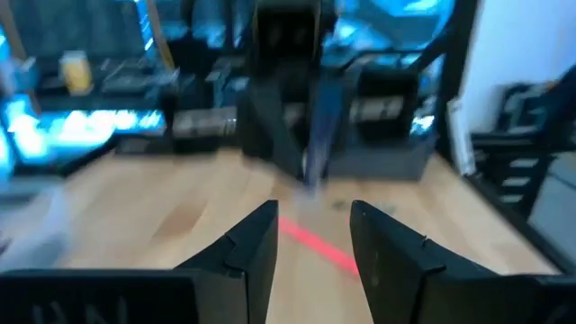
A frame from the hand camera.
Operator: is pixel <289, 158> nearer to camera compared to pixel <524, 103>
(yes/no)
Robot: Yes
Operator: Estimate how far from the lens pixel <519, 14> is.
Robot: 2.53 m
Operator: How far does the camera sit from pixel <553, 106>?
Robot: 0.57 m
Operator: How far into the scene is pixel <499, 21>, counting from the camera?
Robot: 2.57 m
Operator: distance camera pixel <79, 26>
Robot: 2.27 m
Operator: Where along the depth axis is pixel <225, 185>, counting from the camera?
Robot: 0.50 m
